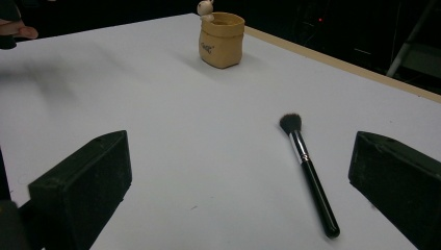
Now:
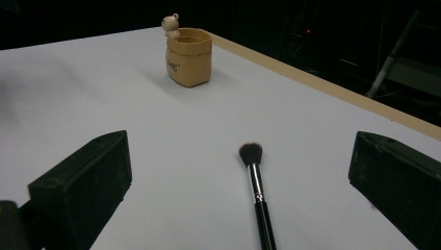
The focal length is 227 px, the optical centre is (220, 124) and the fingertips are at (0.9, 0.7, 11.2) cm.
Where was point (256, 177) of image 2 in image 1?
[299, 141]
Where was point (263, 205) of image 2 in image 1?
[310, 164]
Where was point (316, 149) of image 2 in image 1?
[349, 121]
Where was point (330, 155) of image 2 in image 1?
[362, 126]
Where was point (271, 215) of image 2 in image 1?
[316, 173]
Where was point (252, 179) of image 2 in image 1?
[295, 143]
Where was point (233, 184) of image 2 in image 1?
[278, 149]
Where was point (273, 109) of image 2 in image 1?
[304, 87]
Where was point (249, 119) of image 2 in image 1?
[283, 95]
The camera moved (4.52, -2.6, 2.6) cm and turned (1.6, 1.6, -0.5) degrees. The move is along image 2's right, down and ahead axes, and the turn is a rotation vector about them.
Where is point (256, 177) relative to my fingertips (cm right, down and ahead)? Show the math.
Same point in image 1: (299, 141)
Lens distortion: small
Without the rotation = (299, 141) rotated by (-1.6, -1.6, 0.5) degrees = (292, 148)
Shift in x = 292 − 256 = 36 px
Pixels from centre = 292 − 220 = 72 px
Depth = (focal length × move right − pixels from centre × move ahead) / shift = (227 × 4.52 − 72 × 2.6) / 36 = (1026.04 − 187.2) / 36 = 838.84 / 36 = 23.3 cm
Right of the camera = (x − centre x) × depth / focal length = (256 − 220) × 23.3 / 227 = 3.7 cm
Down from the camera = (y − centre y) × depth / focal length = (177 − 124) × 23.3 / 227 = 5.4 cm
From the fingertips = (right, down, depth) − fingertips = (3.7, 5.4, 23.3) − (0.9, 0.7, 11.2) = (2.8, 4.7, 12.1) cm
Would the fingertips close on that exact spot? no
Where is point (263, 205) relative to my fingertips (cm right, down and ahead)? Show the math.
Same point in image 1: (310, 164)
Lens distortion: small
Without the rotation = (310, 164) rotated by (-1.6, -1.6, 0.5) degrees = (303, 171)
Shift in x = 303 − 263 = 40 px
Pixels from centre = 303 − 220 = 83 px
Depth = (focal length × move right − pixels from centre × move ahead) / shift = (227 × 4.52 − 83 × 2.6) / 40 = (1026.04 − 215.8) / 40 = 810.24 / 40 = 20.3 cm
Right of the camera = (x − centre x) × depth / focal length = (263 − 220) × 20.3 / 227 = 3.8 cm
Down from the camera = (y − centre y) × depth / focal length = (205 − 124) × 20.3 / 227 = 7.2 cm
From the fingertips = (right, down, depth) − fingertips = (3.8, 7.2, 20.3) − (0.9, 0.7, 11.2) = (2.9, 6.5, 9.1) cm
Would the fingertips close on that exact spot? no
